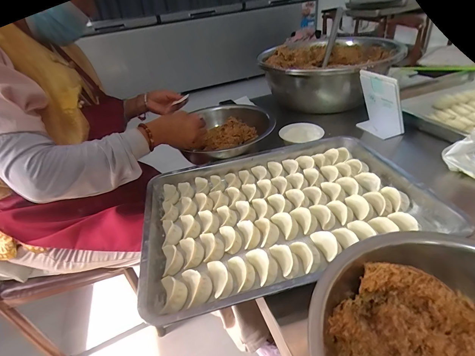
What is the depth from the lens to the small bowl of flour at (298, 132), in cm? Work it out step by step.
Opposite edges: (278, 134), (323, 130)
Physical size across the view ≈ 12.2 cm
Size in pixels = √((323 − 278)² + (134 − 130)²) = 45 px
Focal length ≈ 260 px
Depth = focal length × physical size / size in pixels = 260 × 12.2 / 45 = 70.5 cm
